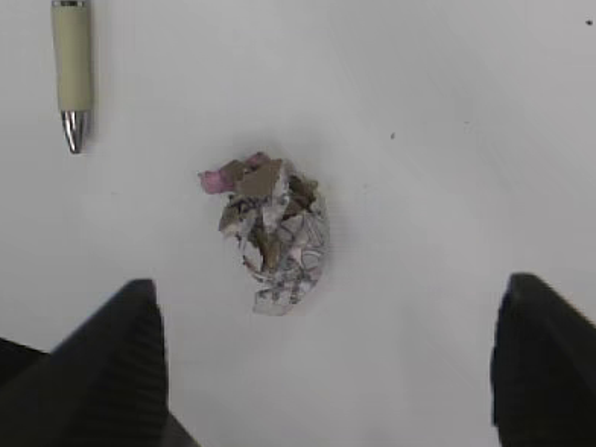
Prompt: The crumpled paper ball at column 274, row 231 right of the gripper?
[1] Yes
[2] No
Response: [2] No

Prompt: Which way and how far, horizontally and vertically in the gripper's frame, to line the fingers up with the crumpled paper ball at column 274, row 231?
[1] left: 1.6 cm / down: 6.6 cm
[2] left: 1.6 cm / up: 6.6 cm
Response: [1] left: 1.6 cm / down: 6.6 cm

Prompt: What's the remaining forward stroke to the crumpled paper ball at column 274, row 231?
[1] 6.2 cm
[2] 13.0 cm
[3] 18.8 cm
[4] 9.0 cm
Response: [2] 13.0 cm

